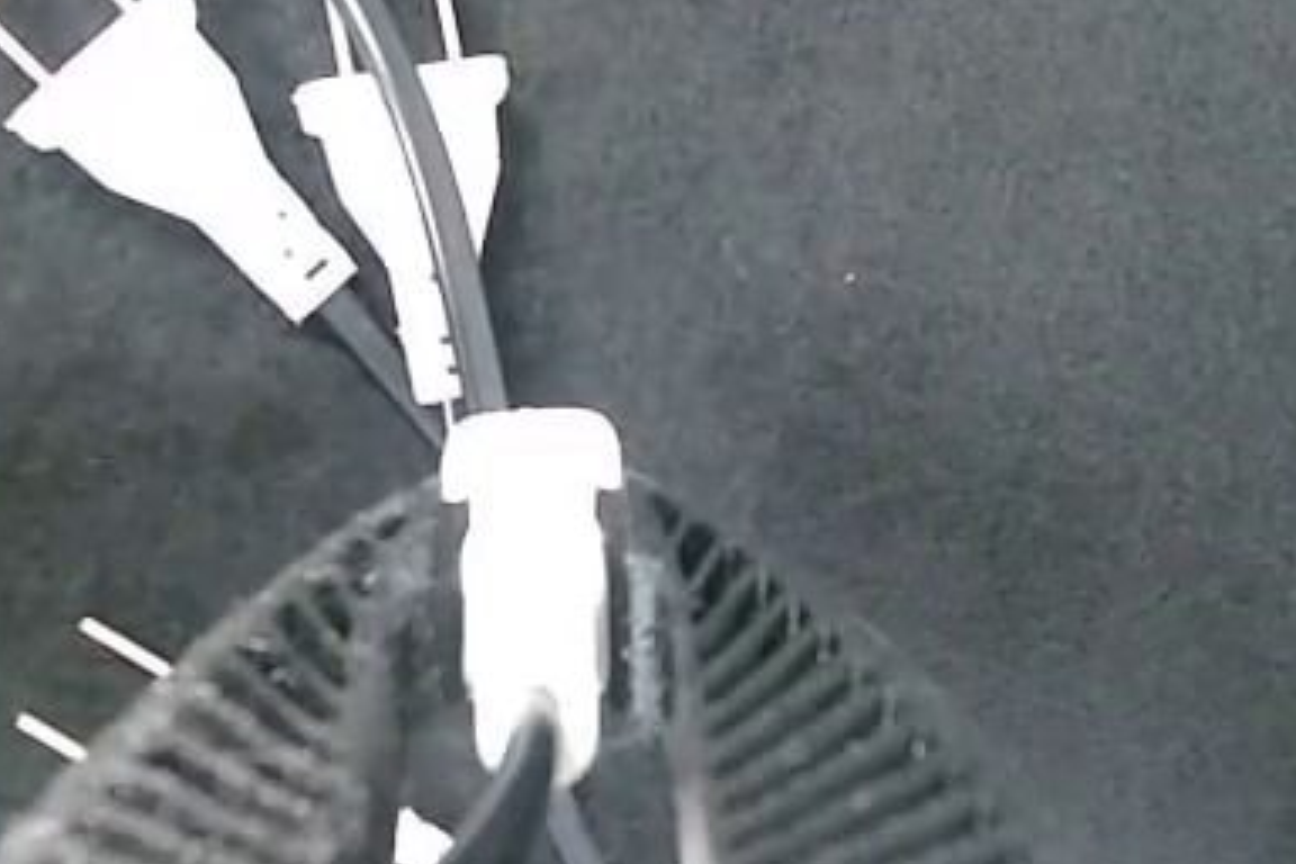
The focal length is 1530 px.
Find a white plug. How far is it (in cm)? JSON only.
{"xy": [534, 595], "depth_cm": 11.9}
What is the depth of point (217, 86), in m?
0.173
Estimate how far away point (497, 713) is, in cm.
11.5
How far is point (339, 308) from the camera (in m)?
0.179
